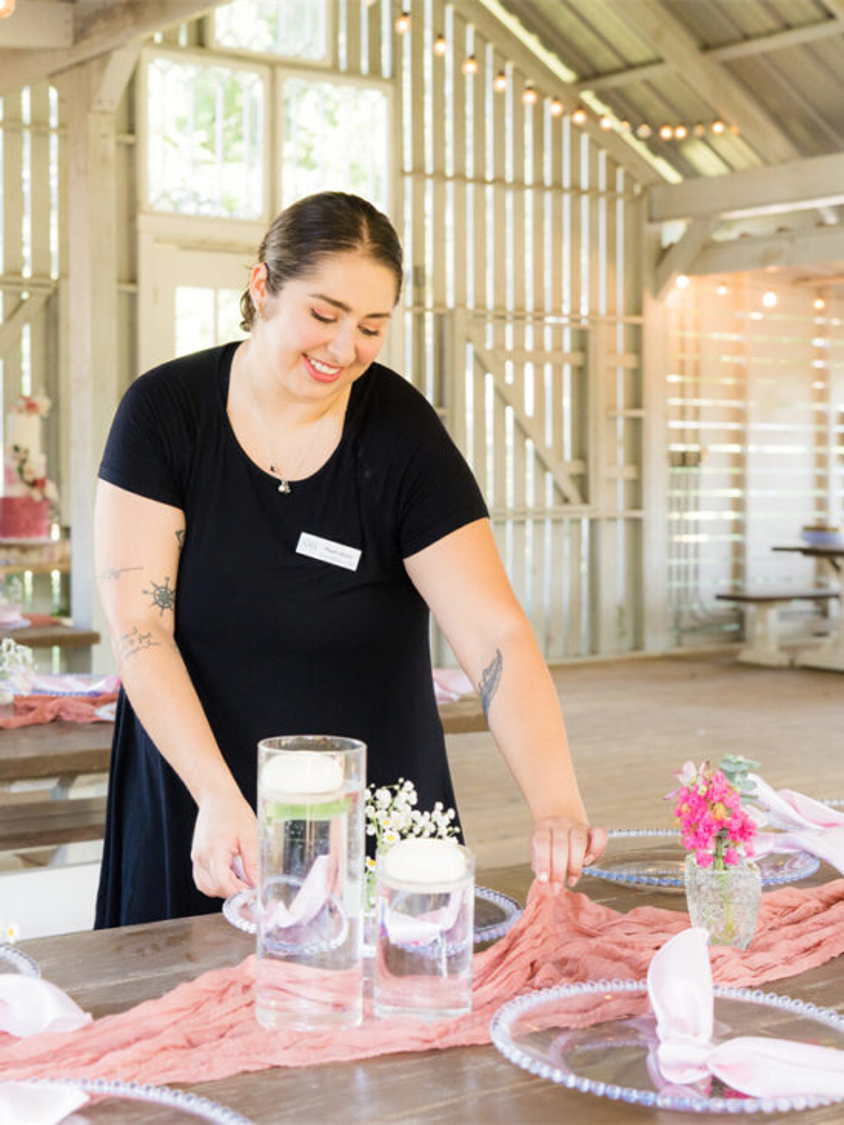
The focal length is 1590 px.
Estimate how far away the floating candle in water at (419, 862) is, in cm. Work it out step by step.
Edge pixels: (378, 862), (470, 862)
Actual size ≈ 7.9 cm
Size in the image = 470 − 378 = 92 px
Depth = focal length × actual size / size in the image = 1590 × 7.9 / 92 = 136.5 cm
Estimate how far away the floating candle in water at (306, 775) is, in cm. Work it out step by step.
Edge pixels: (258, 776), (344, 772)
Actual size ≈ 7.3 cm
Size in the image = √((344 − 258)² + (776 − 772)²) = 86 px
Depth = focal length × actual size / size in the image = 1590 × 7.3 / 86 = 135.0 cm
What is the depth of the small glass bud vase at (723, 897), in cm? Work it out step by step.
Edge pixels: (742, 860), (742, 949)
Actual size ≈ 9.2 cm
Size in the image = 949 − 860 = 89 px
Depth = focal length × actual size / size in the image = 1590 × 9.2 / 89 = 164.4 cm
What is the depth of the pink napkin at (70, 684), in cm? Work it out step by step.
Edge pixels: (32, 685), (119, 685)
Actual size ≈ 19.8 cm
Size in the image = 119 − 32 = 87 px
Depth = focal length × actual size / size in the image = 1590 × 19.8 / 87 = 361.9 cm
